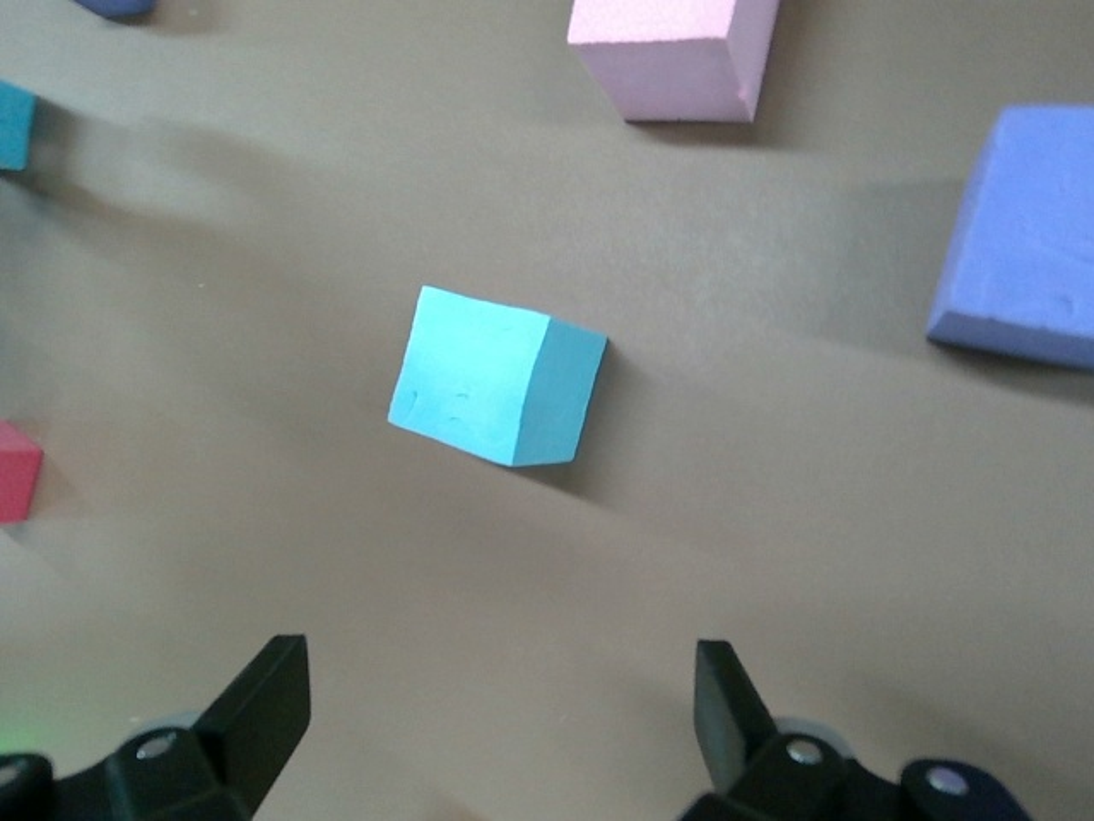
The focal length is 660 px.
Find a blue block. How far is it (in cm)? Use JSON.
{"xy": [498, 377], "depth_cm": 25.6}
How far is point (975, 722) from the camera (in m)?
0.239
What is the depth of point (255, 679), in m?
0.127
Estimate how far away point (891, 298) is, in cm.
25.6
